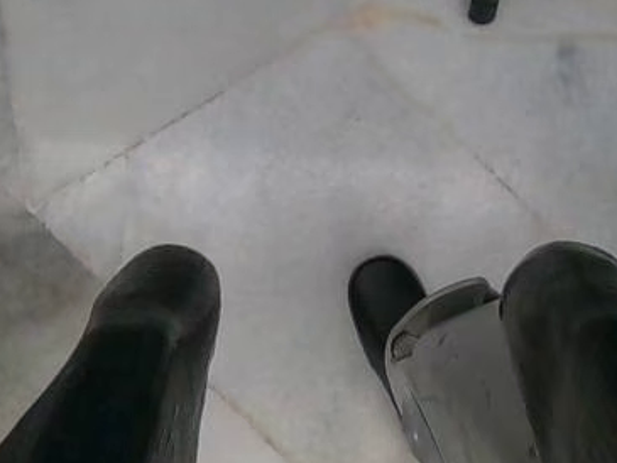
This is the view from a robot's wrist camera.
### Are the camera and pixel (335, 272) separated by more than 0.4 m? Answer yes or no.
yes

### What depth would a depth sensor at the camera report for pixel (220, 208)? Measure in meters.
0.598 m

### please estimate depth for pixel (328, 259)
Measure in meters.
0.608 m

### Work out which of pixel (158, 34) and pixel (158, 364) is closer to the camera.
pixel (158, 364)

### Pixel (335, 272) is how far from pixel (328, 259)? Measure in meters.
0.014 m

### Give me the depth of pixel (298, 436). Measure in meters.
0.598 m

